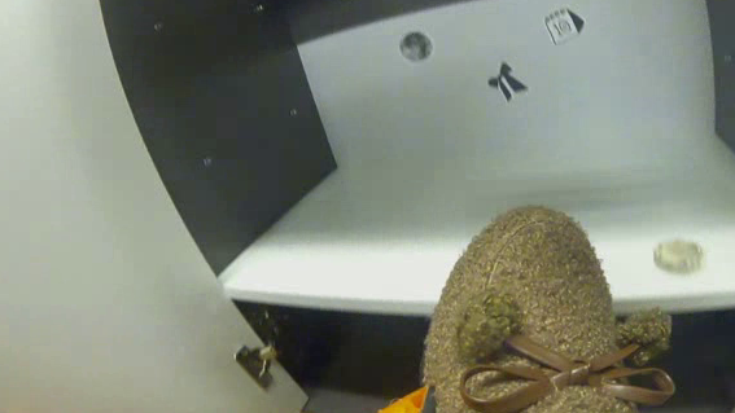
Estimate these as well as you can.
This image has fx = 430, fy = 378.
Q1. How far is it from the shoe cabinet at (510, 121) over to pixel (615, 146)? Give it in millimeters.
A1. Around 127 millimeters.

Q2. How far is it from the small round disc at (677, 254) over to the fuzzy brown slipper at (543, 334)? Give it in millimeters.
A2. Around 176 millimeters.

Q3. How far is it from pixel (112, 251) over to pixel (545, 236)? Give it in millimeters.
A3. Around 297 millimeters.

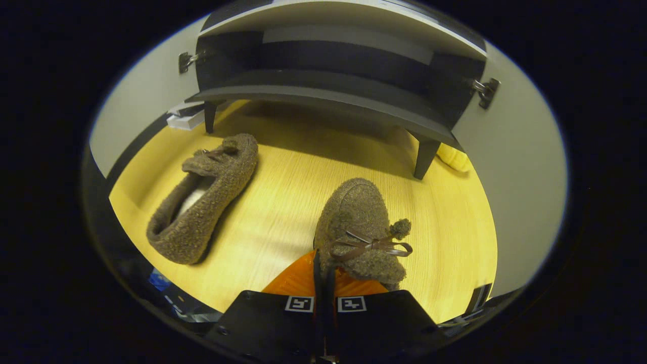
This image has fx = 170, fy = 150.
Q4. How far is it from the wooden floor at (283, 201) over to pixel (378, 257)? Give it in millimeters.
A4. Around 155 millimeters.

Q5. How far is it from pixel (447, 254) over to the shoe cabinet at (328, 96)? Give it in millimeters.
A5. Around 342 millimeters.

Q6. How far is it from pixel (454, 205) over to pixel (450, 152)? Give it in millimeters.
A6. Around 153 millimeters.

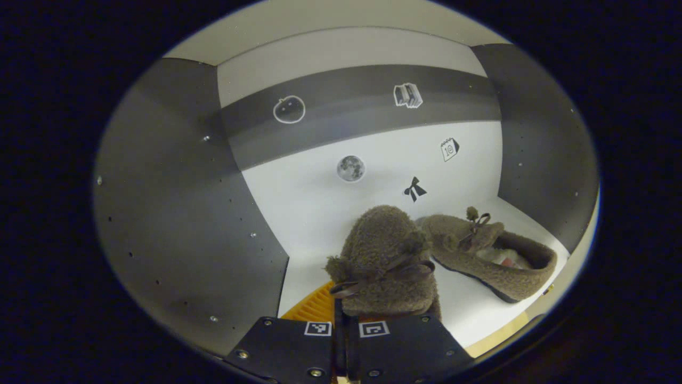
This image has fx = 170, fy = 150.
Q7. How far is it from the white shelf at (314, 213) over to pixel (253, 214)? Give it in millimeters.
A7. Around 96 millimeters.

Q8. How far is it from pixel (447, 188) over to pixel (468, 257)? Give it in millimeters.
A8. Around 157 millimeters.

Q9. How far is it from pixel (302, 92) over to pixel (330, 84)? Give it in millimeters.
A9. Around 39 millimeters.

